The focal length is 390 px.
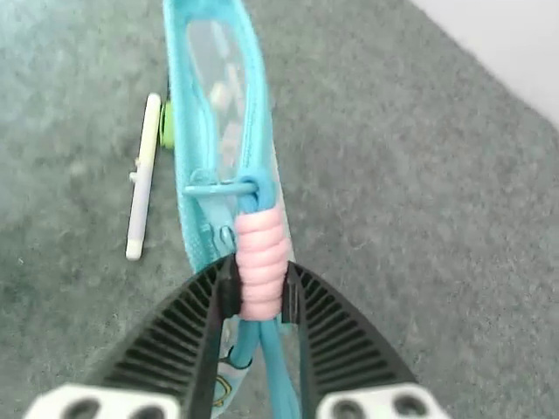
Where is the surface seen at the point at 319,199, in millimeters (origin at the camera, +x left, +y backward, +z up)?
(-29, -356, 10)

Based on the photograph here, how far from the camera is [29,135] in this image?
317 mm

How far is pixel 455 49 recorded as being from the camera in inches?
17.41

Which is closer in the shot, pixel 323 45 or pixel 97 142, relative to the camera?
pixel 97 142

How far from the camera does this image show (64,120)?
326 mm

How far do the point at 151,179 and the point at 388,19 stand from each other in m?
0.306

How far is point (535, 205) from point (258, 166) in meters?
0.390

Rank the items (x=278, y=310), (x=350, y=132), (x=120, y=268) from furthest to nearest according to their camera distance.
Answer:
(x=350, y=132) > (x=120, y=268) > (x=278, y=310)

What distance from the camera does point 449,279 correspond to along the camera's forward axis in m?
0.365

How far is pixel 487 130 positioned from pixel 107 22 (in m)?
0.393

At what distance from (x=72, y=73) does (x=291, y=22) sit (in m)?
0.211

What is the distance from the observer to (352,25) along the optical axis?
0.416 m

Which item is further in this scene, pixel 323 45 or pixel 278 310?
pixel 323 45

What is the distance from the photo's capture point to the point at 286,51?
1.275 feet

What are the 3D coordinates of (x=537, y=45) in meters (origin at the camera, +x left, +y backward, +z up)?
(-0.280, -0.439, 0.184)

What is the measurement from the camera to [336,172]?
36.7cm

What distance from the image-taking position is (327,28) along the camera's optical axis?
40.8 centimetres
